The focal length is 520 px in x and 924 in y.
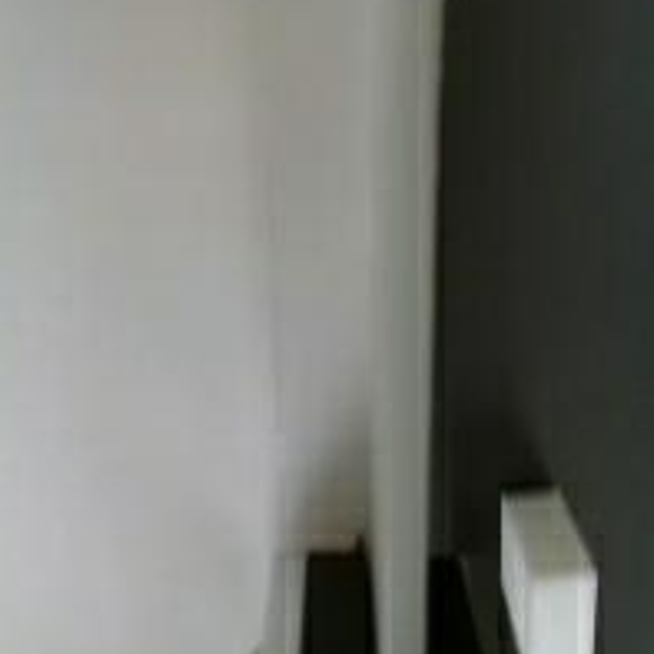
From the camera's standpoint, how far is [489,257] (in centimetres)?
17.5

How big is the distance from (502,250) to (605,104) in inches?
1.60

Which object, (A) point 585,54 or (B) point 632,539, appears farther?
(B) point 632,539

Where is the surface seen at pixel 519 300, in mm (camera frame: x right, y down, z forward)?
(66, -5, 178)

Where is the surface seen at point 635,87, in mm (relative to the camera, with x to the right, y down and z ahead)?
(98, -43, 164)

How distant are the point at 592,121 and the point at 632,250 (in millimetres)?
30

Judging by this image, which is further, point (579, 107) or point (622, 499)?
point (622, 499)

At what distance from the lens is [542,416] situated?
0.19 metres

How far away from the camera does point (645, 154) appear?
0.17 metres

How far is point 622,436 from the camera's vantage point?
0.621ft

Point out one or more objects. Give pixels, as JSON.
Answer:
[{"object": "thin white wall", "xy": [403, 350]}]

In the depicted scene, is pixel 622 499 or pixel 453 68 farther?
pixel 622 499

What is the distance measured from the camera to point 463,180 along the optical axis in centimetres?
16.9

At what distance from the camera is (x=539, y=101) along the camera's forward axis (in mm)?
165

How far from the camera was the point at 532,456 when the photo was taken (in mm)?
189

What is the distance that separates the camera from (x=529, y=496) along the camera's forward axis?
18.7 cm

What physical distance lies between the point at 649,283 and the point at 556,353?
0.110ft
